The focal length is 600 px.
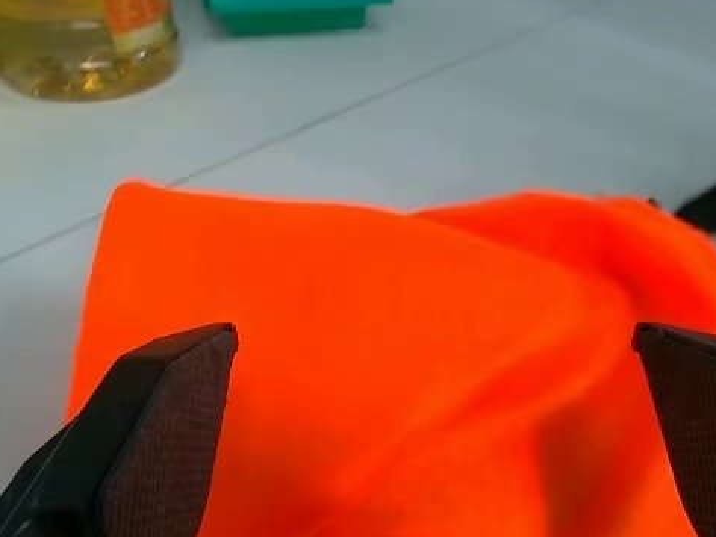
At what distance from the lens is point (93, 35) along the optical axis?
12.28 inches

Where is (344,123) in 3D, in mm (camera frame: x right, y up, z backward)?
(-7, 77, -319)

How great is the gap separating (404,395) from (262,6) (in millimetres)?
331

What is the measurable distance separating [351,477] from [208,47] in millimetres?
352

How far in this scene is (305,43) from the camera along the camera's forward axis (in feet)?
1.326

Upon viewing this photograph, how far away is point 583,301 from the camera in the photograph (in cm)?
13.4

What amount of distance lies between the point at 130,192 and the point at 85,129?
0.162m

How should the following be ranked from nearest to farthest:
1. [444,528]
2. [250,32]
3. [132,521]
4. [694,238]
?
[132,521] → [444,528] → [694,238] → [250,32]

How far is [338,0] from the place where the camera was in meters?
0.391

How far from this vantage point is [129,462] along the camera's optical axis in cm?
6.3

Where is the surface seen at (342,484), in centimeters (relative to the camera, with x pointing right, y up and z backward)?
(-0.3, -4.0, -10.7)

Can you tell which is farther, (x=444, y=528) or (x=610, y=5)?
(x=610, y=5)

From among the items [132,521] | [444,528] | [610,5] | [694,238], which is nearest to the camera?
[132,521]

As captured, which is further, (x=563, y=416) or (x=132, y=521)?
(x=563, y=416)

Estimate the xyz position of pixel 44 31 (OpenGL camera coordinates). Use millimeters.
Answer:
(-156, 119, -307)

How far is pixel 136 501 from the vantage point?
2.54 inches

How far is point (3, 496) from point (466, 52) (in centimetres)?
39.7

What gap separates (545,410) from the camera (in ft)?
0.381

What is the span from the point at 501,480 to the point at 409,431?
0.020m

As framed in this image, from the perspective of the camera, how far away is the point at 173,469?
7.4 centimetres

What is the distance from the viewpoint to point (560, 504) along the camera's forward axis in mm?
110

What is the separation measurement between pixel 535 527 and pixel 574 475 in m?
0.012

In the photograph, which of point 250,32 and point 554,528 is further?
point 250,32
